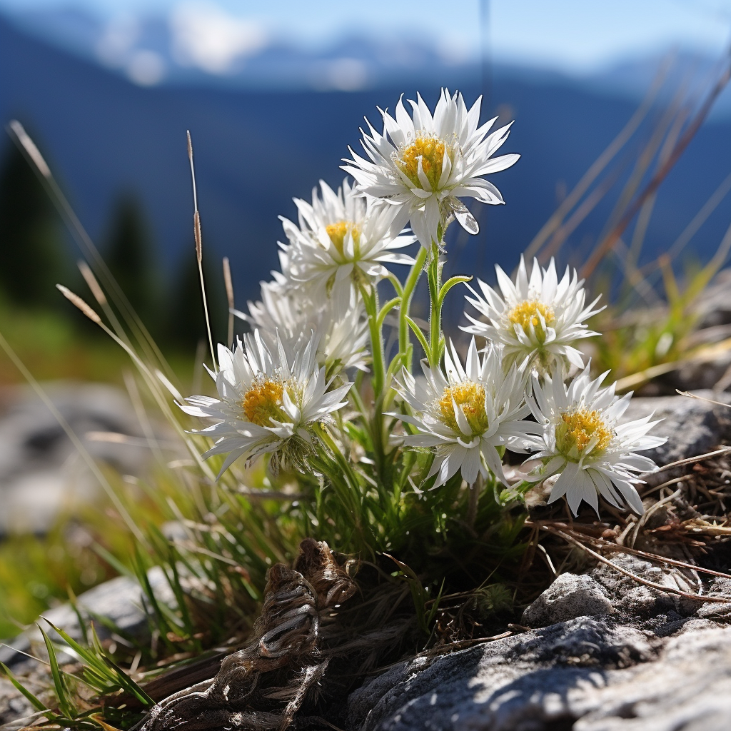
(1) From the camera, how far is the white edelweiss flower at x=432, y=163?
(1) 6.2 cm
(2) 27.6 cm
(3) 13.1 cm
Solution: (2)
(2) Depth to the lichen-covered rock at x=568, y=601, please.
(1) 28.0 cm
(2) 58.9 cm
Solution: (1)
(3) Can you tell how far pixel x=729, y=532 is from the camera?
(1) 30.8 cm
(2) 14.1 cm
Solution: (1)
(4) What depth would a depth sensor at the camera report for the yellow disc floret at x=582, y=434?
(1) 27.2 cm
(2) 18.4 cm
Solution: (1)
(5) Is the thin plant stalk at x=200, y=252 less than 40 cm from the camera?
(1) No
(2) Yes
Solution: (2)
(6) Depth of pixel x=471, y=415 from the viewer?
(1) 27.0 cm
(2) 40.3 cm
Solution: (1)
